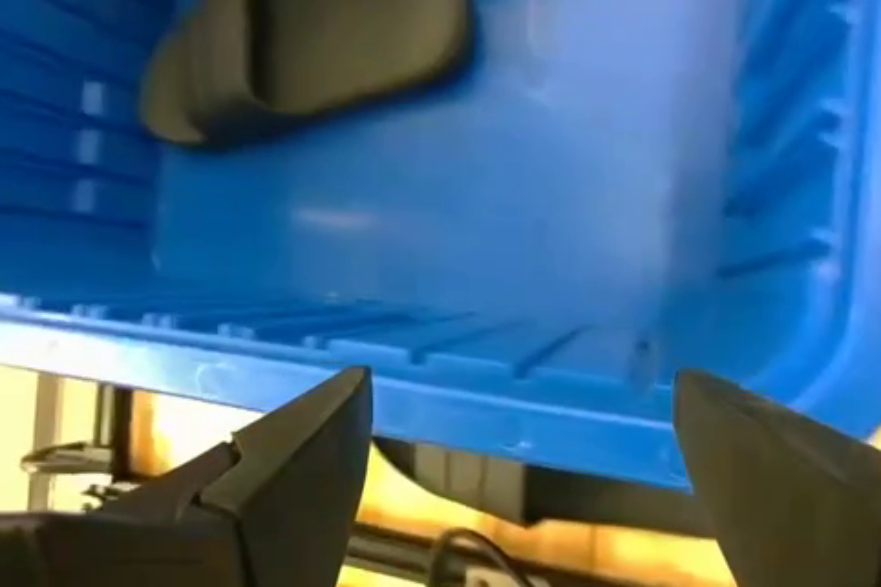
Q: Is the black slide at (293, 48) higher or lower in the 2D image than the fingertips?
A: higher
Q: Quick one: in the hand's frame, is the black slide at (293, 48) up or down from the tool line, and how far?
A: up 7.2 centimeters
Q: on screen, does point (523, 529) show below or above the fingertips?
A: below
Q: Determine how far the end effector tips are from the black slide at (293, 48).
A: 35.0 centimeters
